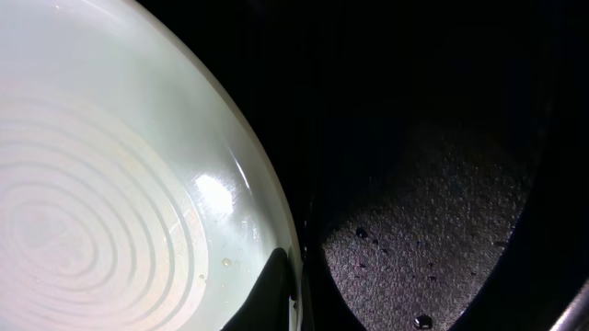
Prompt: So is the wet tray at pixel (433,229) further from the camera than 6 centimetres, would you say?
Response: yes

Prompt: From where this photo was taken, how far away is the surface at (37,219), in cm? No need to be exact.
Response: 11 centimetres

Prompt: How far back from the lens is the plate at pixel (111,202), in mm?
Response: 99 millimetres

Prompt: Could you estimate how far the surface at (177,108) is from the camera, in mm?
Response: 84 millimetres

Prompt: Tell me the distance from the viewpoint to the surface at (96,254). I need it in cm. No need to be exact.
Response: 11 centimetres

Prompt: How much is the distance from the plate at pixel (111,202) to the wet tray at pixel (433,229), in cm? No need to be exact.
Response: 10 centimetres

